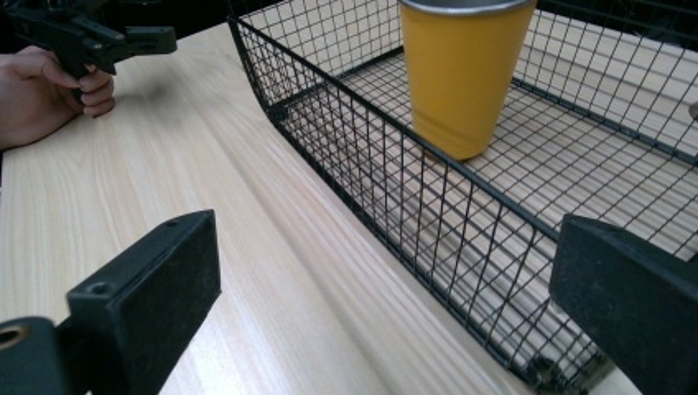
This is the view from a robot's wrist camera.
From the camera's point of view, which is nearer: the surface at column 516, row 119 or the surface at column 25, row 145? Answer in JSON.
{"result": "surface at column 516, row 119"}

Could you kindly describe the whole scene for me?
A black wire mesh basket sits on a pale wood-grain surface, with a yellow cup standing inside it. Dark gripper jaws show at the lower left and right edges of the view. At the upper left, a hand is next to a black mechanical device, against a dark background.

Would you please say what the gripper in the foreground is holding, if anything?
Nothing; its jaws are empty.

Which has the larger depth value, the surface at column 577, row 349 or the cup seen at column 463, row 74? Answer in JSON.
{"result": "cup seen at column 463, row 74"}

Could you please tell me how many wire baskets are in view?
One wire basket.

